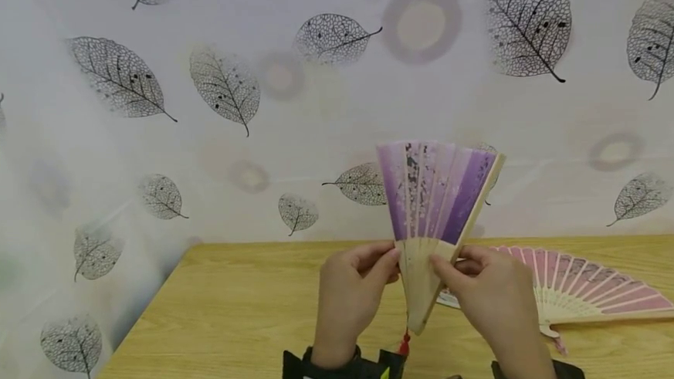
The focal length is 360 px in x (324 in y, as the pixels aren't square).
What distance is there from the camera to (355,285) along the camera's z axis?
0.315m

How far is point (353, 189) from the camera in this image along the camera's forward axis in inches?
25.63

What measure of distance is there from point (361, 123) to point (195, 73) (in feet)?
0.856

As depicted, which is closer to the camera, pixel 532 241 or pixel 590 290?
pixel 590 290

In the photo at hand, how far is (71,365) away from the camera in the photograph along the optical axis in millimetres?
488

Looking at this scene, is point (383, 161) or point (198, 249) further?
point (198, 249)

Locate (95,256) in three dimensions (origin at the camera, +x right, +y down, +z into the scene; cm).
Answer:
(-39.7, 12.2, 58.6)

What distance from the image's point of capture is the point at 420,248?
0.364 meters

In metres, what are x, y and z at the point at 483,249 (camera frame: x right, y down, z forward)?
(0.132, 0.061, 0.331)

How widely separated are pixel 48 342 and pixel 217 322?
220mm

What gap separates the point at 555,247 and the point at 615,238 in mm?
108

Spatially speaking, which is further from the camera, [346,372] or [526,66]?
[526,66]

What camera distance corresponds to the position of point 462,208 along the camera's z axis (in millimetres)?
361

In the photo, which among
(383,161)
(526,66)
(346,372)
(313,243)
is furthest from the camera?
(313,243)

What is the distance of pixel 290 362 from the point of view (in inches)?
12.21

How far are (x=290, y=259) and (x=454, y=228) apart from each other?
1.354 feet

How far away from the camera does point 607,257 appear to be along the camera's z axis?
613 mm

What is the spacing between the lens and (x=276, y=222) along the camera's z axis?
721mm

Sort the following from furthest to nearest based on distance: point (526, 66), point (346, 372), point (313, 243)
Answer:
point (313, 243)
point (526, 66)
point (346, 372)

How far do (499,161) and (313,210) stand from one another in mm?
402

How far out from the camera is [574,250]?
0.637 m

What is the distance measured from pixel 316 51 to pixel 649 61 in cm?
43.4

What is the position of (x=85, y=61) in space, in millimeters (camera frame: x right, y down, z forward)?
(-362, -205, 526)
